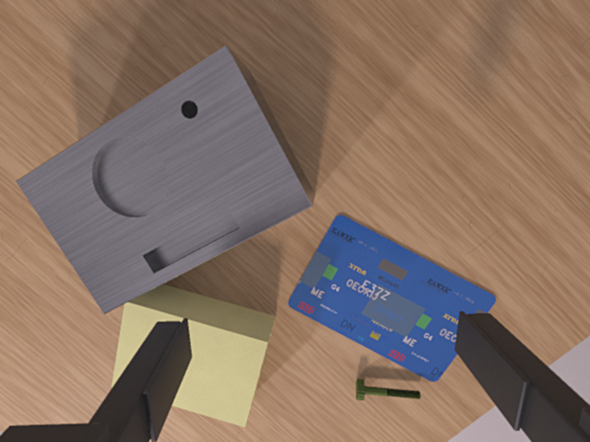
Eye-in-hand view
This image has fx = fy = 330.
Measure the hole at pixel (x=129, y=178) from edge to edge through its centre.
about 3.0 cm
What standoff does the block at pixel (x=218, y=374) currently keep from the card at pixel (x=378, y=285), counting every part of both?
about 0.9 cm
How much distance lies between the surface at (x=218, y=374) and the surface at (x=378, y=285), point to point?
about 8.5 cm
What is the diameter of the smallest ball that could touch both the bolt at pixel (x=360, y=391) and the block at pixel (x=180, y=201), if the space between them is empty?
about 9.3 cm
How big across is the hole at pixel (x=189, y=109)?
about 0.6 cm
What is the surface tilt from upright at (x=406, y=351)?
about 90°
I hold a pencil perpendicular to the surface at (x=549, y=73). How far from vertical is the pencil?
about 0°
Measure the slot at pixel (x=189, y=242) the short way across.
about 0.8 cm
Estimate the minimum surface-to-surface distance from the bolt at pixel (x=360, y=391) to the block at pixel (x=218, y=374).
about 4.8 cm
